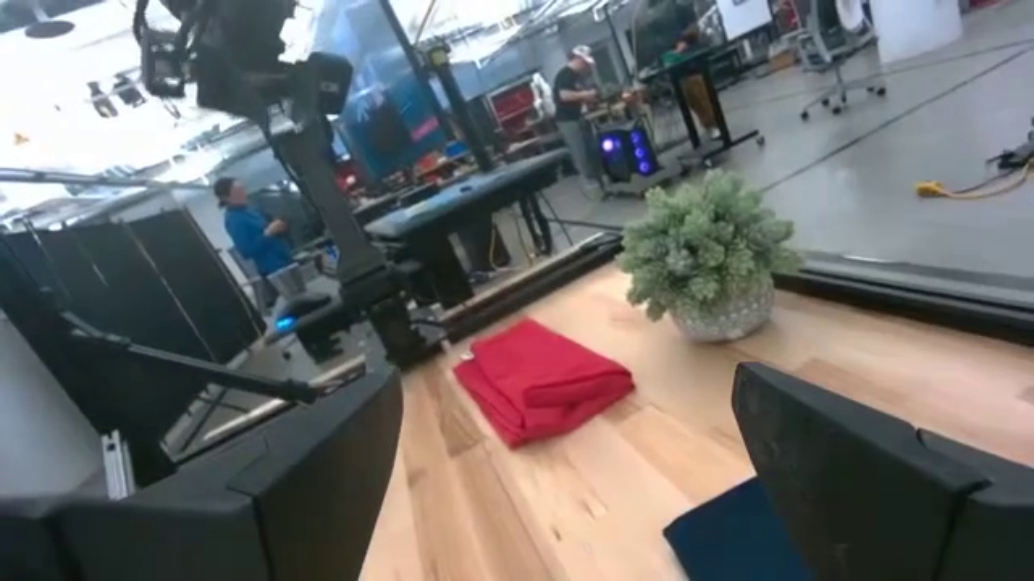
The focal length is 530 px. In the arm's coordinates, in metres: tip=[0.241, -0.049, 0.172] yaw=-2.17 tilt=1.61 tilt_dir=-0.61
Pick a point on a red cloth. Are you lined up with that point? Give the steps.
Red cloth: at (540, 384)
Spot straight below the gripper: below the picture
Error right in the picture ≈ -0.053 m
Error up in the picture ≈ 0.324 m
Picture right, in the arm's axes = (cos(yaw), sin(yaw)) = (cos(-2.17), sin(-2.17)) = (-0.564, -0.826)
Picture up, in the arm's axes = (-sin(yaw), cos(yaw)) = (0.826, -0.564)
Move = error right × picture right + error up × picture up = -0.053 × (-0.564, -0.826) + 0.324 × (0.826, -0.564) = (0.298, -0.139) m
New position = tip + move = (0.241, -0.049) + (0.298, -0.139) = (0.539, -0.188) m
Length of the move = √(0.298² + (-0.139)²) = 0.329 m
Lined up (within 0.02 m)? 0.329 ≥ 0.02, so no
